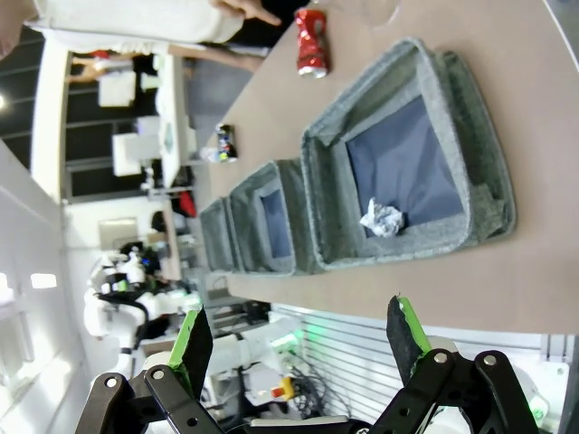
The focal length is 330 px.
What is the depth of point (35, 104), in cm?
457.0
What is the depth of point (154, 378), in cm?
9.0
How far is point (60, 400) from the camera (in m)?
2.860
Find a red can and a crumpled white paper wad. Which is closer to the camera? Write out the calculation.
Red can: at (312, 41), depth ≈ 50.6 cm
Crumpled white paper wad: at (383, 219), depth ≈ 44.4 cm
Comparison: 44.4 < 50.6
Closer to the camera: crumpled white paper wad
